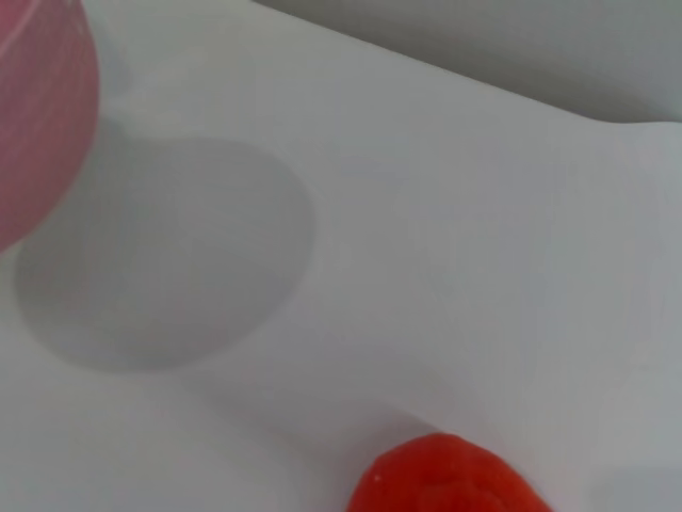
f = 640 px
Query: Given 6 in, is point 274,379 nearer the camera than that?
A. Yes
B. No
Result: B.
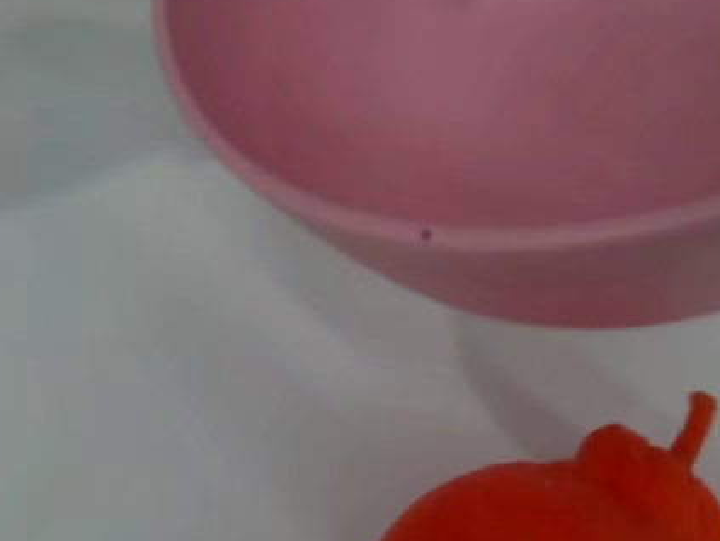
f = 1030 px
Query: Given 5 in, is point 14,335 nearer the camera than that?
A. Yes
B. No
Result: B.
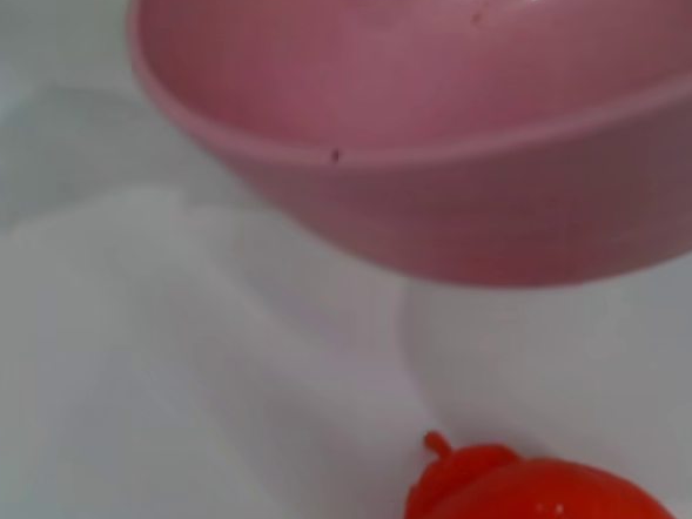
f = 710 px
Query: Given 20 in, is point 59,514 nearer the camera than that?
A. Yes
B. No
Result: A.
